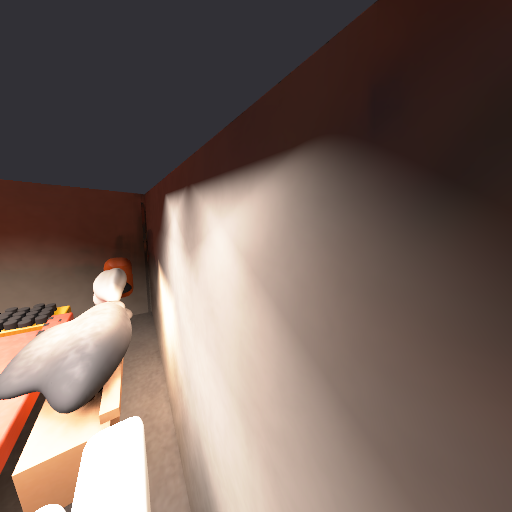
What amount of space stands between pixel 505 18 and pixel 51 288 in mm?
4452

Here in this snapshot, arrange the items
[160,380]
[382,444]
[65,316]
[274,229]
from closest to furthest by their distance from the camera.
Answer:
[382,444], [274,229], [65,316], [160,380]

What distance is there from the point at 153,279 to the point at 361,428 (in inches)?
124.82

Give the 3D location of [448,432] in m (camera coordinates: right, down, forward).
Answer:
(0.163, 0.149, 0.153)

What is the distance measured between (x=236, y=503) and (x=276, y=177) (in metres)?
0.947

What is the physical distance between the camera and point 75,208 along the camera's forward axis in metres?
2.832

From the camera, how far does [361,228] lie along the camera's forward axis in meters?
0.201

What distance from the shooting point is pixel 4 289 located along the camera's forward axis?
2.618 m

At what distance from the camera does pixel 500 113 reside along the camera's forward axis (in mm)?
122

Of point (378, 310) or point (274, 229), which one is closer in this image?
point (378, 310)

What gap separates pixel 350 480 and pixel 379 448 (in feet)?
0.273

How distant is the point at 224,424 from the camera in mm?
608

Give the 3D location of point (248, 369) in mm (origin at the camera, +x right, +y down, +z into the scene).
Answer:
(-18, 277, 441)

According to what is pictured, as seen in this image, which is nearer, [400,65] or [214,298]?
[400,65]

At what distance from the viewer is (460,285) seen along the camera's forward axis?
0.142m

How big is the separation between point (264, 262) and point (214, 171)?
13.63 inches

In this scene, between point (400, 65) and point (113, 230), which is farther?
point (113, 230)

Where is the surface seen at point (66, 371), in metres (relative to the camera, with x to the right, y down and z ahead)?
(-0.919, 0.560, 0.879)

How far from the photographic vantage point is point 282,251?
12.25 inches

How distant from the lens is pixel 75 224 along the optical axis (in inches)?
113.11

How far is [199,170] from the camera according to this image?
0.647 m

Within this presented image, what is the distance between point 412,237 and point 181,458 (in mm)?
2354

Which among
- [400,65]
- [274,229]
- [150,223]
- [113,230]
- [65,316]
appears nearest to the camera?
[400,65]
